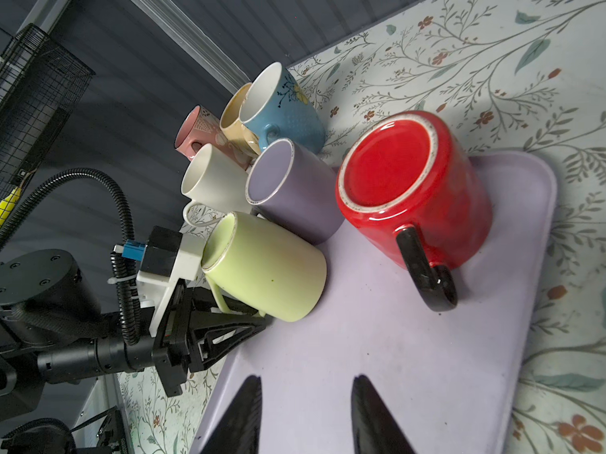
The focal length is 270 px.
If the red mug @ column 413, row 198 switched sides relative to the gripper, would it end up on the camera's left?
yes
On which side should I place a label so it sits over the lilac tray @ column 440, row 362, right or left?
right
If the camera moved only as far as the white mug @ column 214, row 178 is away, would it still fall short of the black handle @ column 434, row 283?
no
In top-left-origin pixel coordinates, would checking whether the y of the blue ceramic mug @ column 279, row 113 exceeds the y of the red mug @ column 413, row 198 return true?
no
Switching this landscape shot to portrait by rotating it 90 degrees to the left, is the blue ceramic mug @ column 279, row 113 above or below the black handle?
below
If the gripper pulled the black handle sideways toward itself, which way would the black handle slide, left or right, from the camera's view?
left
